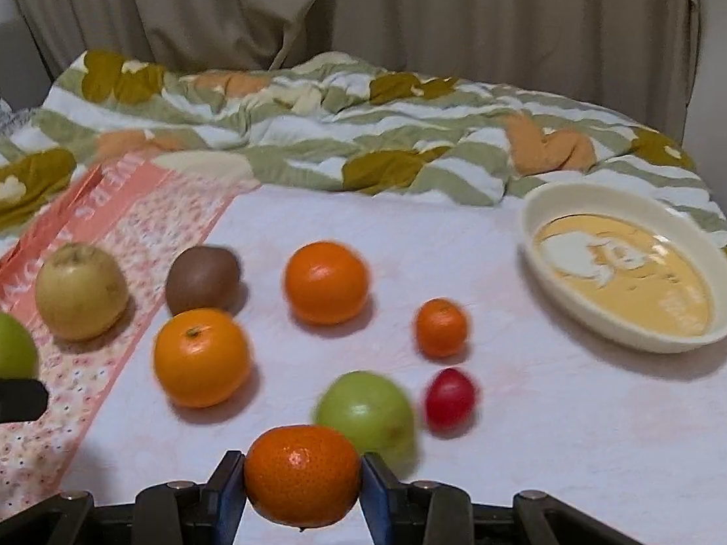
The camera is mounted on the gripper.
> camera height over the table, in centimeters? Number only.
23.2
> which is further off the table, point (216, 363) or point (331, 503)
point (331, 503)
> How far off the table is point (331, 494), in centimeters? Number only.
11.3
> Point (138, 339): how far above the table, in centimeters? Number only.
0.0
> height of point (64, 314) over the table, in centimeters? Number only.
3.4
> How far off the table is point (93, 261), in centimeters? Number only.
5.2
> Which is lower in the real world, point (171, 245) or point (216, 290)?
point (171, 245)
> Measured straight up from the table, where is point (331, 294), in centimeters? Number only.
3.0
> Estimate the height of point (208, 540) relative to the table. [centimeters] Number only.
13.7
